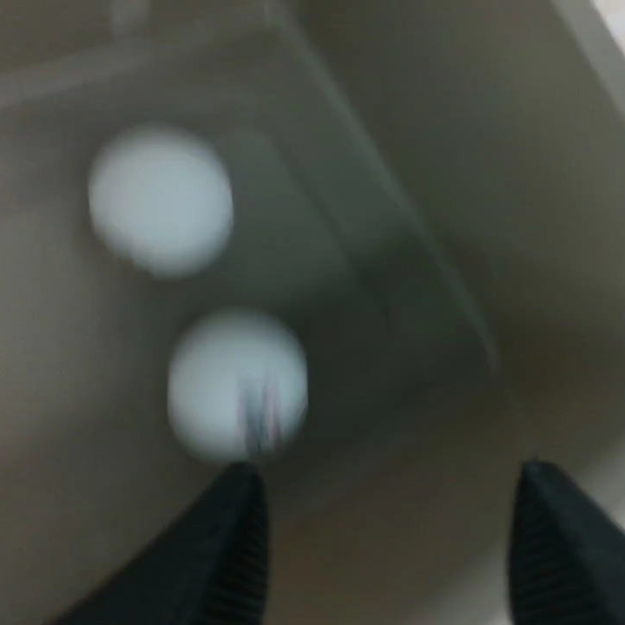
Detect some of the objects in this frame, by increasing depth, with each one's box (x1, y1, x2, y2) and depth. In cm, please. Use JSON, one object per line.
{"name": "white ball", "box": [89, 125, 234, 278], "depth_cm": 22.9}
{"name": "white ball", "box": [168, 310, 307, 462], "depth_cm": 24.7}

